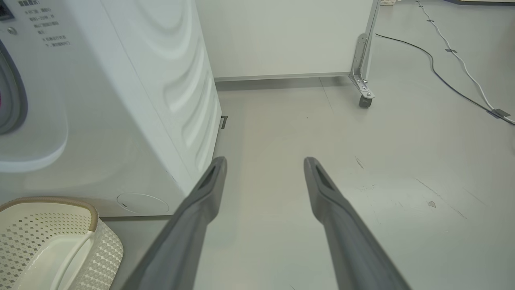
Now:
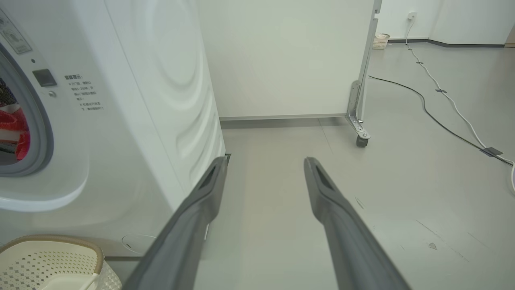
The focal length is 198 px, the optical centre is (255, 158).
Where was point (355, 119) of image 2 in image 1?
[360, 78]
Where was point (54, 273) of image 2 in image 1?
[53, 234]
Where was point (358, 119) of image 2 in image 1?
[362, 79]
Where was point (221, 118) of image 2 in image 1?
[216, 78]
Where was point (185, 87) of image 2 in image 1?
[171, 32]
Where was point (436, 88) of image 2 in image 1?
[446, 48]
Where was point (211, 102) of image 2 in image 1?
[203, 56]
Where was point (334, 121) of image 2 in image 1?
[337, 81]
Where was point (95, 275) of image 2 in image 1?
[90, 233]
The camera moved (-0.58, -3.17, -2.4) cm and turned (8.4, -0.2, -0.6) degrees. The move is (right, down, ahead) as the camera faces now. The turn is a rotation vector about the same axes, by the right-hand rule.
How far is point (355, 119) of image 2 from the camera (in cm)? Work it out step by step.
In image 1: (360, 78)
Lens distortion: small
Corrected for the turn = (360, 78) rotated by (-8.4, 0.2, 0.6) degrees = (357, 111)
Shift in y = 111 - 119 = -8 px, too small to triangulate
Estimated depth ≈ 91.3 cm
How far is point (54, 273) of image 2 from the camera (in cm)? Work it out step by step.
In image 1: (53, 234)
Lens distortion: too large to triangulate
Estimated depth ≈ 47.7 cm
